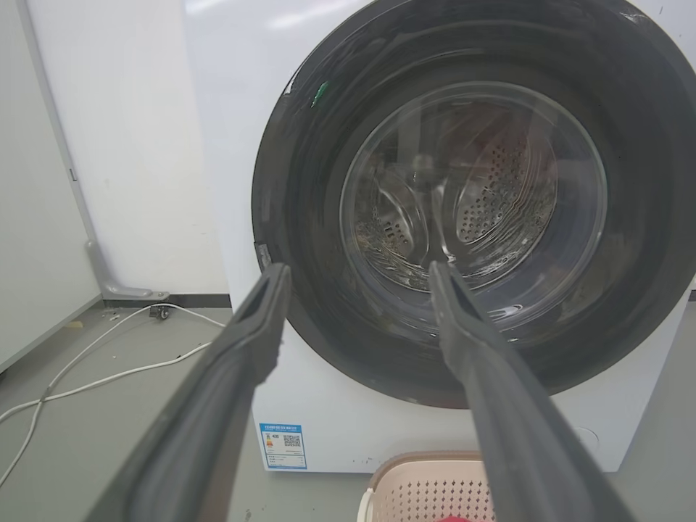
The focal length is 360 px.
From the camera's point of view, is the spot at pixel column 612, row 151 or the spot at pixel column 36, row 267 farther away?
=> the spot at pixel column 36, row 267
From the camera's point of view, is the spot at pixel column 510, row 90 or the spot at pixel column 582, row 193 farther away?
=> the spot at pixel column 582, row 193
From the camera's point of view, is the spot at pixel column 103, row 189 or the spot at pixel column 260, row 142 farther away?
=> the spot at pixel column 103, row 189
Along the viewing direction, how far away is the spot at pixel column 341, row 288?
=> 45.2 centimeters
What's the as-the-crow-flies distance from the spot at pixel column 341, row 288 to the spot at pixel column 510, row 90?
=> 29.0 centimeters
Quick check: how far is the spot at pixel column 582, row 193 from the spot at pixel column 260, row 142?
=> 37.3 centimeters
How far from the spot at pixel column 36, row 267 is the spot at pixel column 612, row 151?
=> 127.9 centimeters
